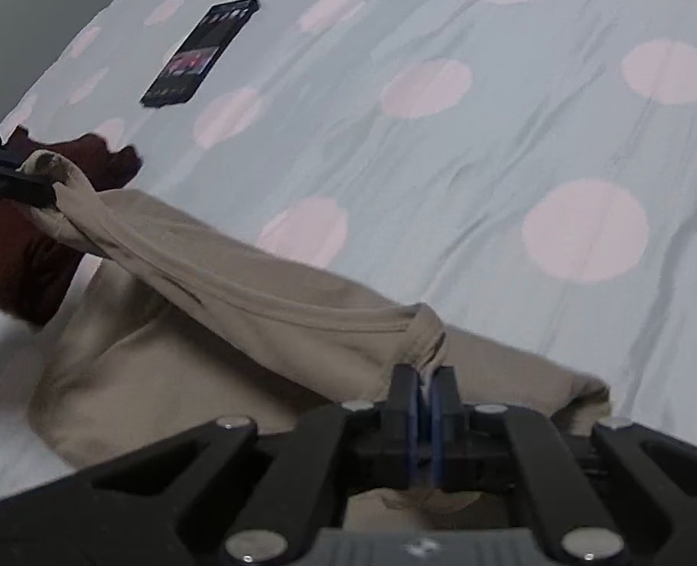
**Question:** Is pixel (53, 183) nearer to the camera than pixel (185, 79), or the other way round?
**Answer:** Going with pixel (53, 183).

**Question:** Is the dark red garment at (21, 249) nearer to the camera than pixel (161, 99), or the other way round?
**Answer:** Going with the dark red garment at (21, 249).

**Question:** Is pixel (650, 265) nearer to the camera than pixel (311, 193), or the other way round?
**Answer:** Going with pixel (650, 265).

